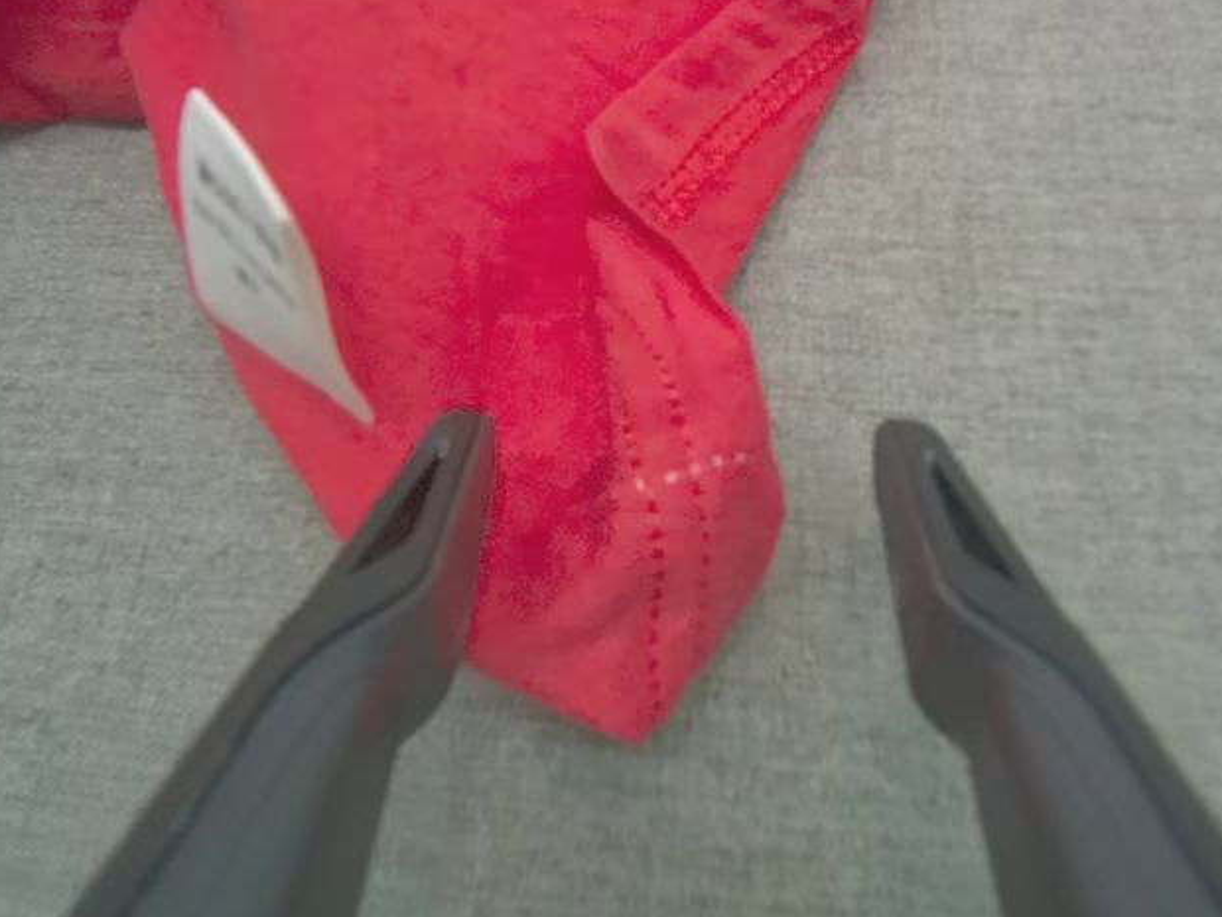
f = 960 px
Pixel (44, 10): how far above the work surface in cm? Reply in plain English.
Its height is 2.0 cm.
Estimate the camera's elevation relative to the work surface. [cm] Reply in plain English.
The camera is at 11.3 cm.
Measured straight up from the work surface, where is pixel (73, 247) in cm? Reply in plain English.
It's 0.0 cm up.
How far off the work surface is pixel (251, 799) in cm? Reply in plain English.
It's 4.6 cm up.
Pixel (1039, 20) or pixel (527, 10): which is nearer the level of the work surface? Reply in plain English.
Pixel (1039, 20) is lower.
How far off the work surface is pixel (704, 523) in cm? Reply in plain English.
Its height is 2.1 cm.
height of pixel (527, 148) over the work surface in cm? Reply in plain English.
It's 2.1 cm up.
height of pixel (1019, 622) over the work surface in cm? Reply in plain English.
It's 3.2 cm up.
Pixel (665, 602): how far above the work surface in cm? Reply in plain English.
Its height is 1.6 cm.
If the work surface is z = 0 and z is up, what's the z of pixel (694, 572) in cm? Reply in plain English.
It's 1.8 cm up.
